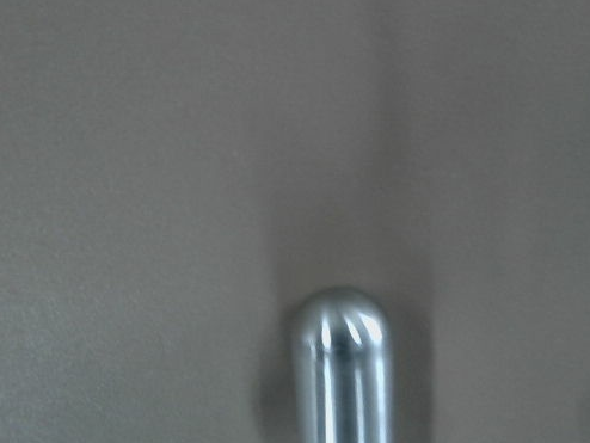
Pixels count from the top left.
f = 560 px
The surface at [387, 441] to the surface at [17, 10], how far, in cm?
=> 14 centimeters
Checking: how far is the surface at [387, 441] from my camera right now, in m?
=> 0.15 meters
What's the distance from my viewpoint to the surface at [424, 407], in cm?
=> 15 centimeters
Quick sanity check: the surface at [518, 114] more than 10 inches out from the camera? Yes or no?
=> No
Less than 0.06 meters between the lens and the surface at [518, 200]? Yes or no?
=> No
